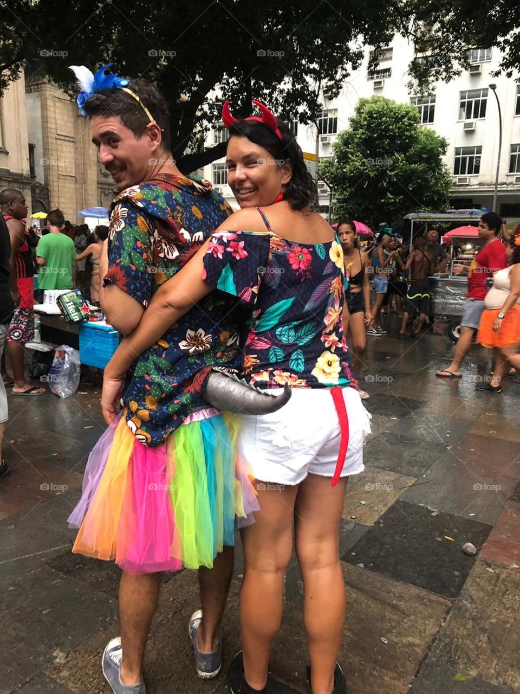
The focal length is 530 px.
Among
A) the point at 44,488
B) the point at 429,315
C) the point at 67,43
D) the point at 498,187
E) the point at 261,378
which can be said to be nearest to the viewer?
the point at 261,378

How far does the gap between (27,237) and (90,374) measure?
2627 mm

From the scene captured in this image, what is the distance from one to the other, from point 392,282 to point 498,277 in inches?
222

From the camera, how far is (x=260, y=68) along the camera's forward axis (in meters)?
9.66

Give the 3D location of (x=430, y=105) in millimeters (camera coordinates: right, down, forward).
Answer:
(11592, -16384, 35875)

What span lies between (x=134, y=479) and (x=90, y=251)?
25.2 feet

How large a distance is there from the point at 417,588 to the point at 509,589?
1.41 ft

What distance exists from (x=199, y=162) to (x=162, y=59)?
228 centimetres

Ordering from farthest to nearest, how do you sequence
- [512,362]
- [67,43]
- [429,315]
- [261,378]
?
[429,315] > [67,43] > [512,362] > [261,378]

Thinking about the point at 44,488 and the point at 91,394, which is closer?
the point at 44,488

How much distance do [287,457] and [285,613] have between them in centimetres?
110

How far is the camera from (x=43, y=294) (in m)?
8.09

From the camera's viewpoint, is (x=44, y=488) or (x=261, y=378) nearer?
(x=261, y=378)

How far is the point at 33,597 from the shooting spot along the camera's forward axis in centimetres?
239

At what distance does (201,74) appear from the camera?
9359mm

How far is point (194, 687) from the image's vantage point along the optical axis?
1884 mm

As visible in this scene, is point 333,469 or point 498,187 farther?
point 498,187

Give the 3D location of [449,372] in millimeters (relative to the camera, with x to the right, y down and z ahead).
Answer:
(2420, 322, 6738)

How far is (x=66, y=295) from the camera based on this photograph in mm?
5531

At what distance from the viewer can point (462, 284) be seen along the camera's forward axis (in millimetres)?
10023

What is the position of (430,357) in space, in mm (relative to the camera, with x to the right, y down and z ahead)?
(2596, 160, 8008)

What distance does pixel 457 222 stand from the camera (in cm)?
3256

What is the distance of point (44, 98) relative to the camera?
2991 centimetres
